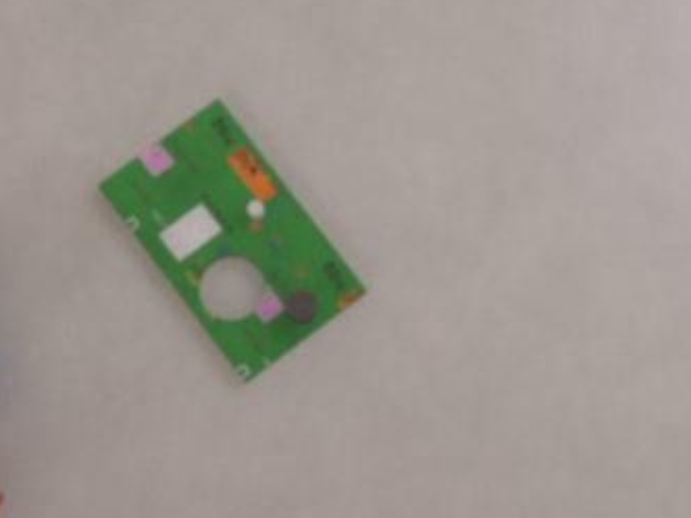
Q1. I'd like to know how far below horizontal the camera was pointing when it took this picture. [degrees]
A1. About 80°.

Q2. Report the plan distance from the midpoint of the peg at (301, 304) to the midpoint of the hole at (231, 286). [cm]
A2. About 5.1cm.

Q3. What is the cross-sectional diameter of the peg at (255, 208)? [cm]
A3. About 1.1cm.

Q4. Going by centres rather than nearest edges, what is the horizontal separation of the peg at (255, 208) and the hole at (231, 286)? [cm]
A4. About 5.5cm.

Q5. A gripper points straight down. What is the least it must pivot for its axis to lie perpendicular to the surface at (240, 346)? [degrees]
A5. About 0°.

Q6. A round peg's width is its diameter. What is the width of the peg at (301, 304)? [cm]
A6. About 2.1cm.

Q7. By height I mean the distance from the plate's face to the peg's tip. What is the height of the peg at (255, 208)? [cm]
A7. About 1.6cm.

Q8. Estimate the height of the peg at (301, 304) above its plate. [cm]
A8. About 2.2cm.

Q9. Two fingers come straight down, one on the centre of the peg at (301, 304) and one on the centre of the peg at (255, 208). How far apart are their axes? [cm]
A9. About 7.5cm.

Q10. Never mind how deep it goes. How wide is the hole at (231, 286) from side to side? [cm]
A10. About 4.6cm.

